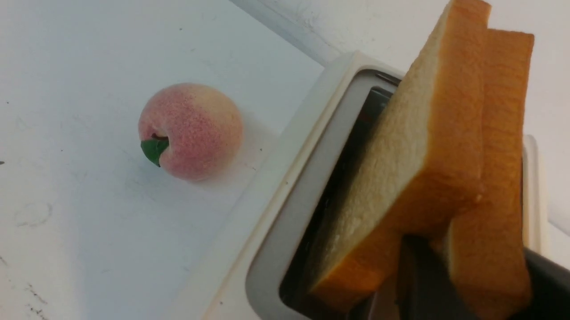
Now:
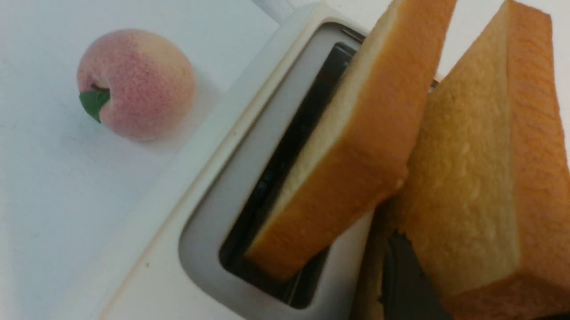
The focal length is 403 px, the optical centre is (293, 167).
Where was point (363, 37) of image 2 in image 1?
[399, 80]
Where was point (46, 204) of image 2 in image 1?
[116, 244]
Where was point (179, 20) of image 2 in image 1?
[223, 66]
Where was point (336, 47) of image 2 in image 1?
[373, 90]
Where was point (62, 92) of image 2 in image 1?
[125, 141]
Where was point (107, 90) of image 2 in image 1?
[165, 138]
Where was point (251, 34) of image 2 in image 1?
[290, 72]
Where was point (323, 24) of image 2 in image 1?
[360, 71]
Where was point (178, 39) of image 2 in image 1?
[224, 83]
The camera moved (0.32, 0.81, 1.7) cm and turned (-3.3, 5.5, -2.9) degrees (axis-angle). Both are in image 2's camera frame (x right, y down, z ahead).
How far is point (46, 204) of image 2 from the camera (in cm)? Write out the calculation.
In image 1: (116, 244)
Lens distortion: small
Corrected for the turn = (116, 244) rotated by (3.3, -5.5, 2.9) degrees = (66, 213)
Parallax in x = 66 - 46 = 20 px
Pixels from centre = 66 - 293 = -227 px
Depth = (focal length * move right - pixels from centre * move ahead) / parallax = (403 * 0.32 - (-227) * 1.7) / 20 = (128.96 - (-385.9)) / 20 = 514.86 / 20 = 25.7 cm
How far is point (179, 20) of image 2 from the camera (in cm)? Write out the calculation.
In image 1: (223, 66)
Lens distortion: small
Corrected for the turn = (223, 66) rotated by (3.3, -5.5, 2.9) degrees = (187, 34)
Parallax in y = 34 - 20 = 14 px
Pixels from centre = 34 - 167 = -133 px
Depth = (focal length * move down - pixels from centre * move ahead) / parallax = (403 * 0.81 - (-133) * 1.7) / 14 = (326.43 - (-226.1)) / 14 = 552.53 / 14 = 39.5 cm
